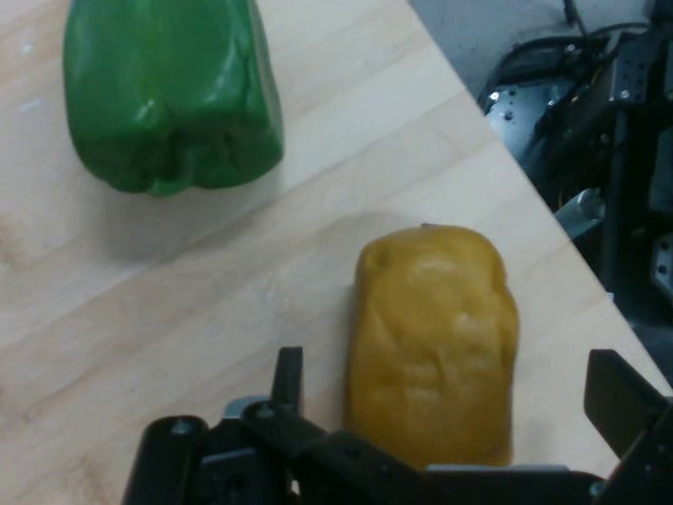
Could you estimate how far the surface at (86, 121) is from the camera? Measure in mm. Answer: Roughly 188 millimeters.
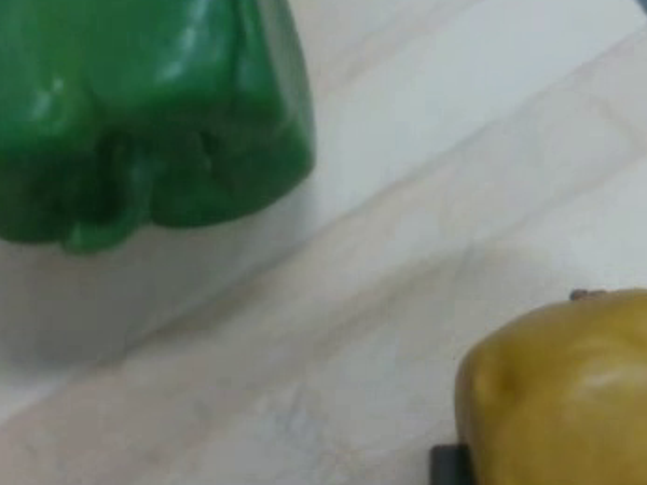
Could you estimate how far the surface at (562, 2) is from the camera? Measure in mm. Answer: Roughly 248 millimeters.
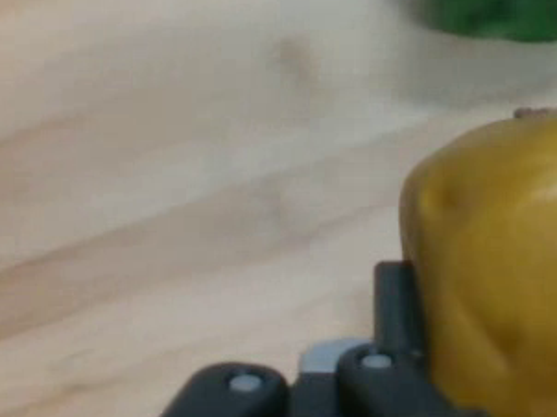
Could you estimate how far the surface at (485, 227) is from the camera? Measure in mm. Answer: Roughly 161 millimeters.
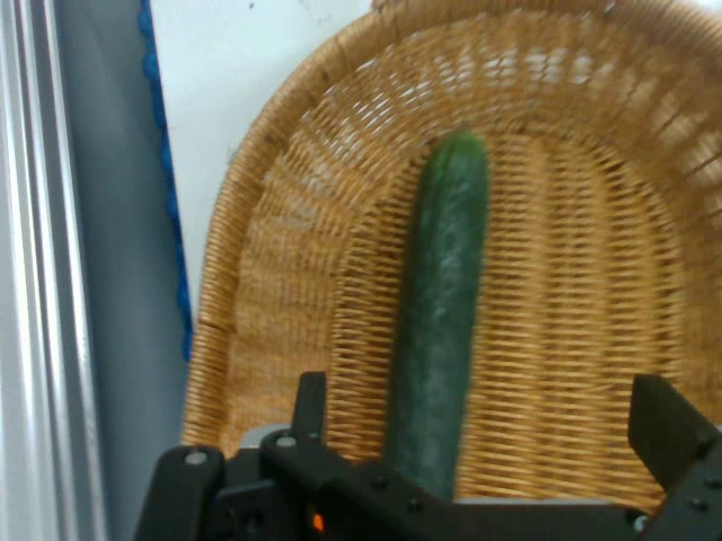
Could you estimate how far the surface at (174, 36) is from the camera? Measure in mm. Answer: Roughly 449 millimeters.
